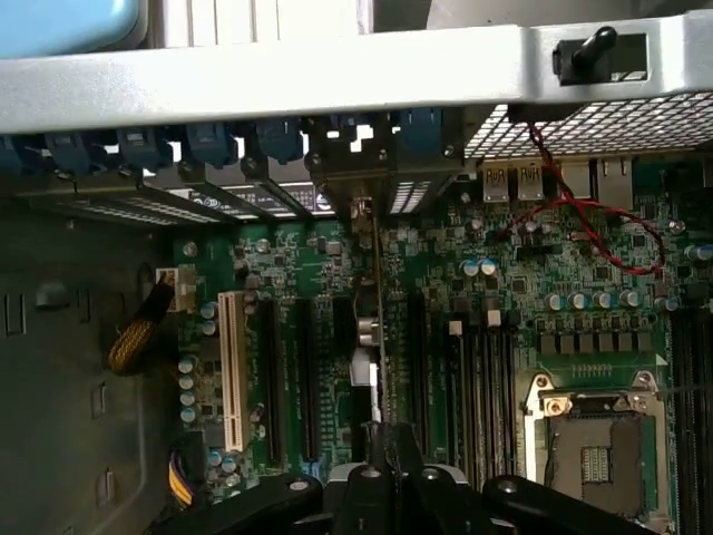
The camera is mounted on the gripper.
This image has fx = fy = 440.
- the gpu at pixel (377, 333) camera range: 7 inches.
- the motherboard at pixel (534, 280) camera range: 10 inches.
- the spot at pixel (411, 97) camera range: 4 inches.
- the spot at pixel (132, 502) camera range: 8 inches.
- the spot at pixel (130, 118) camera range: 4 inches.
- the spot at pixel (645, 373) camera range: 9 inches.
